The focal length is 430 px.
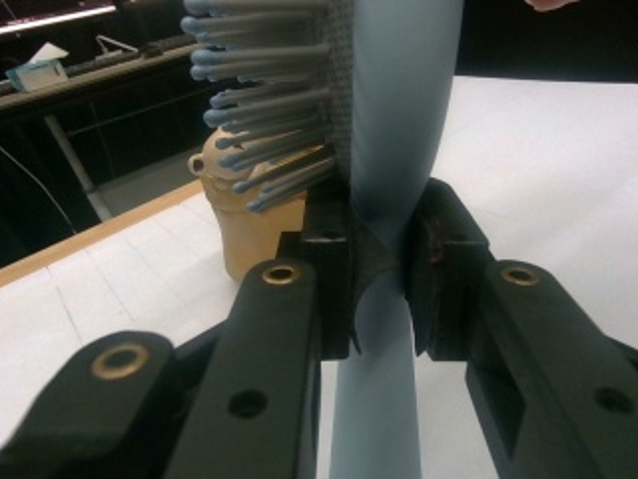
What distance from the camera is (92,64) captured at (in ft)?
4.43

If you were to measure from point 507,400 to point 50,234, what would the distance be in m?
1.71

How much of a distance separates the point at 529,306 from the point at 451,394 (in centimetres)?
12.2

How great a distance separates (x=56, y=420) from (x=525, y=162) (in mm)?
346

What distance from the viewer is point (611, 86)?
419mm

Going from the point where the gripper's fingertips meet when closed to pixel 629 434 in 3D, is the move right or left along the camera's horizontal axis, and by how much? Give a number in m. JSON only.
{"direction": "right", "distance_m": 0.020}

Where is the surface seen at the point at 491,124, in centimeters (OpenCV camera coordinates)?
(16.8, -11.2, 40.9)

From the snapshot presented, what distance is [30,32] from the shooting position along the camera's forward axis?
1359 mm

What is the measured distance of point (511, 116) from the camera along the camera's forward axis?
0.41 meters

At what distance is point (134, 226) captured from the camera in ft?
1.35

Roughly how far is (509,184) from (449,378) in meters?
0.18

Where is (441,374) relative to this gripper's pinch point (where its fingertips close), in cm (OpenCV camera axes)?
(4.0, 6.3, 7.8)

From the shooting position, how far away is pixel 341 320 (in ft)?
0.29

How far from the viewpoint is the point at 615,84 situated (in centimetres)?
41.9

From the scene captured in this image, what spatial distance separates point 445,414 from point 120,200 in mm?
1676

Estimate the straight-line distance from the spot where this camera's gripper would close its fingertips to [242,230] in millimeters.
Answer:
144

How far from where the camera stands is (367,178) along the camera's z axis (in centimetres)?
9.2

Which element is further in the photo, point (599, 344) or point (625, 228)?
point (625, 228)

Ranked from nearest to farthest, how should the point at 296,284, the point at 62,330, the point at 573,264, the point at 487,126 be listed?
the point at 296,284 → the point at 573,264 → the point at 62,330 → the point at 487,126

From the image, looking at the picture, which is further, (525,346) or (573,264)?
(573,264)

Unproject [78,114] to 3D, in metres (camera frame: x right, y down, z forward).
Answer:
(-0.797, -0.416, 1.505)

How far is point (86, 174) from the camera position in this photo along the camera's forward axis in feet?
5.01

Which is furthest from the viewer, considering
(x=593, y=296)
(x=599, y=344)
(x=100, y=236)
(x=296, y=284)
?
(x=100, y=236)

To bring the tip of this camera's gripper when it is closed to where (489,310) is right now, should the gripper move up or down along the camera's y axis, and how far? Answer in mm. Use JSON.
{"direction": "down", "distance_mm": 17}

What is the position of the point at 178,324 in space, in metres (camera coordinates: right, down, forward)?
(-0.083, 0.051, 0.265)

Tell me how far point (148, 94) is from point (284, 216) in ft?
5.25

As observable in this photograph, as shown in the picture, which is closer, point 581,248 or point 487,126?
point 581,248
